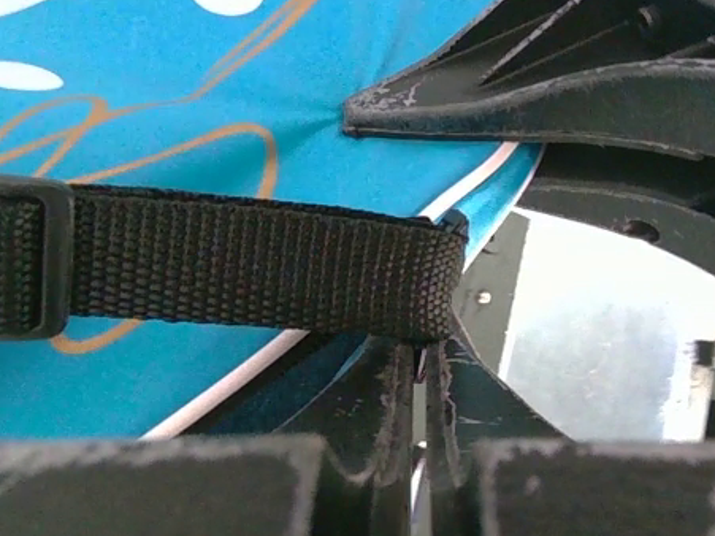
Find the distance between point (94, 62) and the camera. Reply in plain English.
The z-distance from the camera to point (94, 62) is 0.177m.
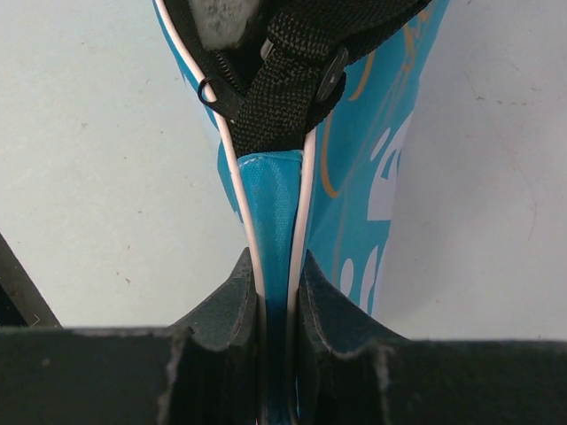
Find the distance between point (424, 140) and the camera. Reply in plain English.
The z-distance from the camera to point (424, 140) is 0.333m.
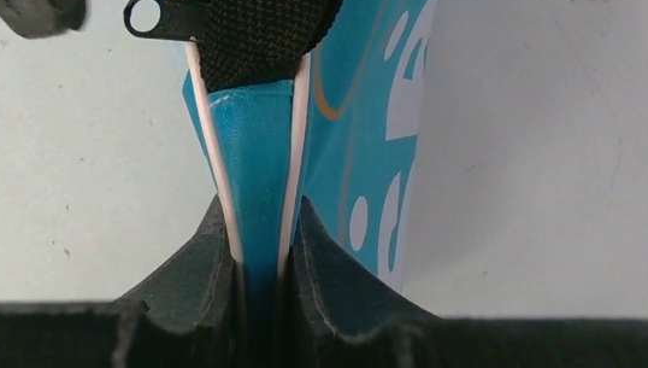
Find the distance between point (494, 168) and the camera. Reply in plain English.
The z-distance from the camera to point (494, 168) is 0.350m.
